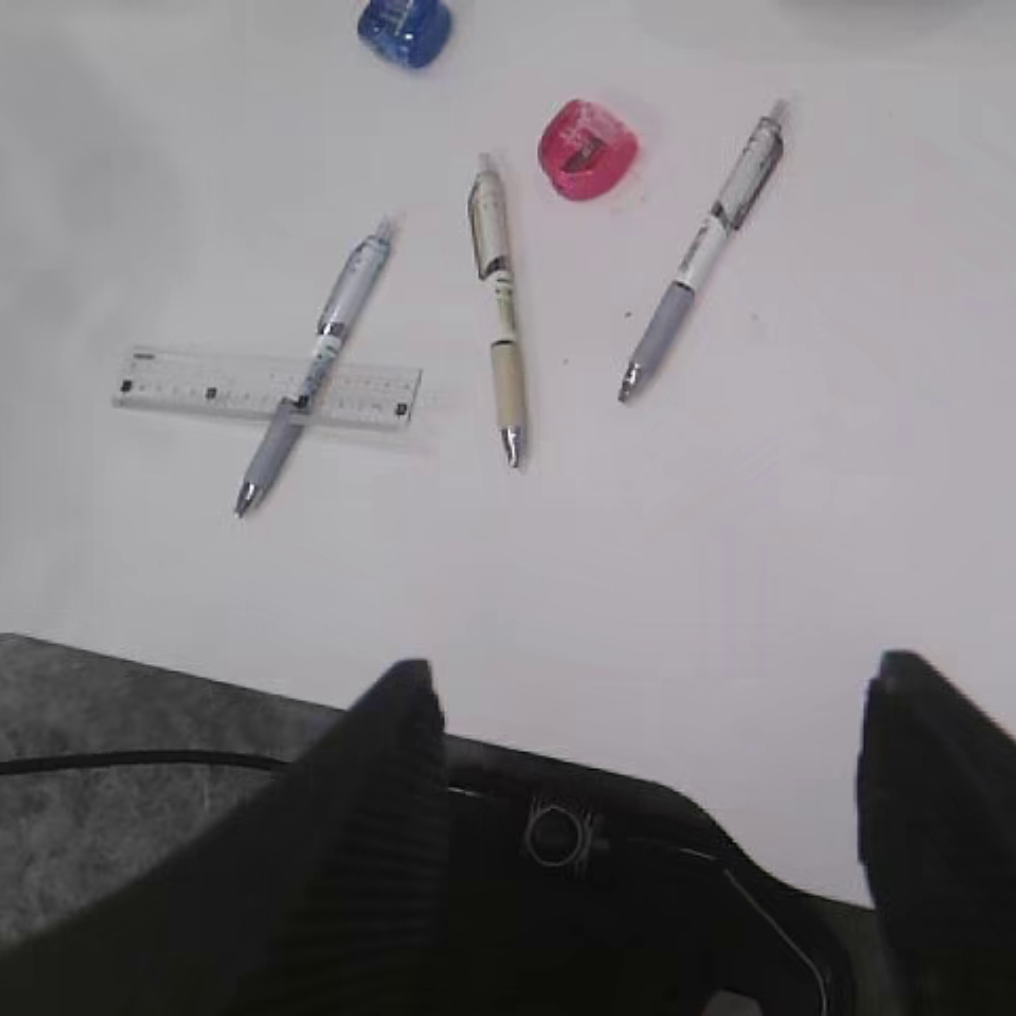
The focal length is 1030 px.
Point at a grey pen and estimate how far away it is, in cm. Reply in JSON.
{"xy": [763, 153], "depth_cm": 44.5}
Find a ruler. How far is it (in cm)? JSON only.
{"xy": [240, 386], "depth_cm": 47.3}
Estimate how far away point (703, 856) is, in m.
0.899
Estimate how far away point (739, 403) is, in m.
0.429
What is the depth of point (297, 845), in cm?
8.0
